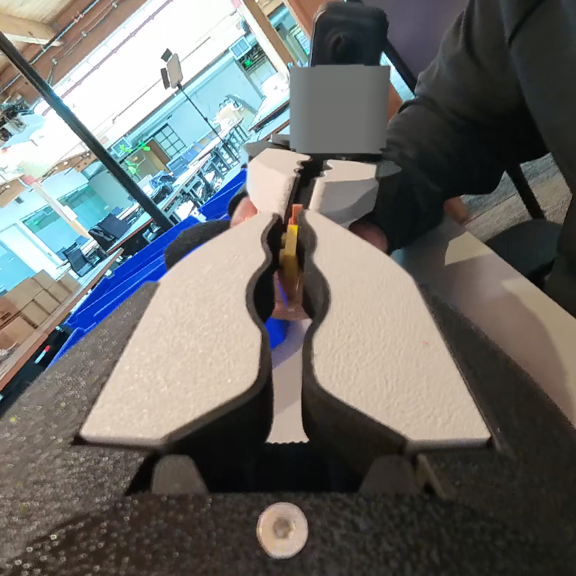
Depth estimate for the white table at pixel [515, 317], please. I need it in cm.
Looks like 26.2 cm.
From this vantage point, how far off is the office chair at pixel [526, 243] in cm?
Around 45.9 cm.
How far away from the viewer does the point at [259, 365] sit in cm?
About 7.6 cm from the camera.
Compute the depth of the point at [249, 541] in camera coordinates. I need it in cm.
5.1 cm from the camera.
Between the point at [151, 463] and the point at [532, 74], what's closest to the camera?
It looks like the point at [151, 463] is nearer.
